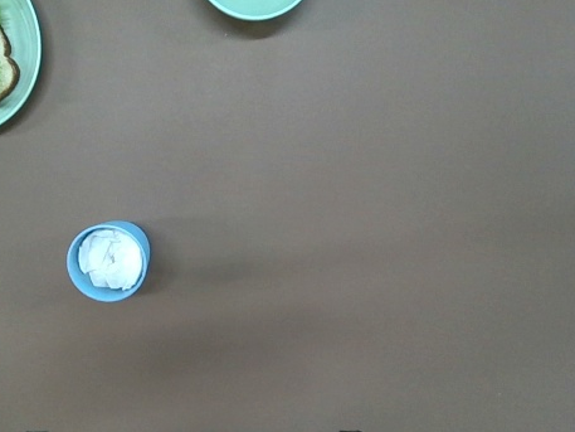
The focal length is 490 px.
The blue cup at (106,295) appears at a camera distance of 499 mm.
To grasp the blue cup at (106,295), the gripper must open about 81 mm.
